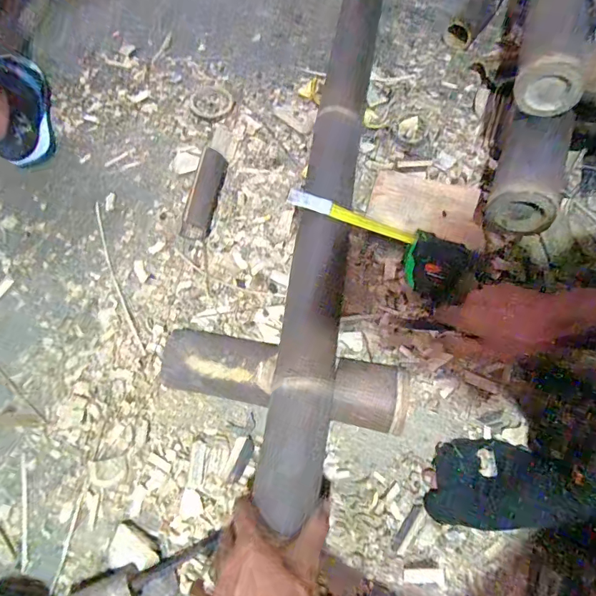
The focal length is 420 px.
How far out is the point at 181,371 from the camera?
1.725 feet

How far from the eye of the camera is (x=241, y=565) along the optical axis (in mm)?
373

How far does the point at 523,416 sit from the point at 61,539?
58.6cm

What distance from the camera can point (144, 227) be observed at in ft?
2.16

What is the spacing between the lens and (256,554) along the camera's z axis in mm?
379

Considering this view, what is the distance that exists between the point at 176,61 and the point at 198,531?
29.92 inches

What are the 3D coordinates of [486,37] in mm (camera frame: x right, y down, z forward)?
(342, -473, 770)

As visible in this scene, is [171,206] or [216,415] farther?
[171,206]

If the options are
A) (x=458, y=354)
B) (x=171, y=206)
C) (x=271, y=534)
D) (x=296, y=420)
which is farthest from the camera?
(x=171, y=206)

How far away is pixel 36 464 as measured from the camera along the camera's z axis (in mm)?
532

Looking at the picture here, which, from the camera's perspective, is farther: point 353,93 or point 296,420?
point 353,93

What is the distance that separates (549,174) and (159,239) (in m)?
0.61

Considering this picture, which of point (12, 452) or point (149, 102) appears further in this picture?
point (149, 102)

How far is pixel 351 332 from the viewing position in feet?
1.90

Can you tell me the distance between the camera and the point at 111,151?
2.346 feet

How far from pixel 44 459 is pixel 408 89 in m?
0.78

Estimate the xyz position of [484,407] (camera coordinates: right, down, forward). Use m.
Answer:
(0.243, 0.143, 0.551)

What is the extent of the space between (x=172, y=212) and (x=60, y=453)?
372mm

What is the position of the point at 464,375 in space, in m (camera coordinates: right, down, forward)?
(0.221, 0.103, 0.564)

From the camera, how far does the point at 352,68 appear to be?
727 mm

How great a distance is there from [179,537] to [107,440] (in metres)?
0.15

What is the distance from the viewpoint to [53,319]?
23.64 inches

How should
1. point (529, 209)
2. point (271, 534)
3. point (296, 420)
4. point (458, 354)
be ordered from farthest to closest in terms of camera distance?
point (458, 354) → point (529, 209) → point (296, 420) → point (271, 534)
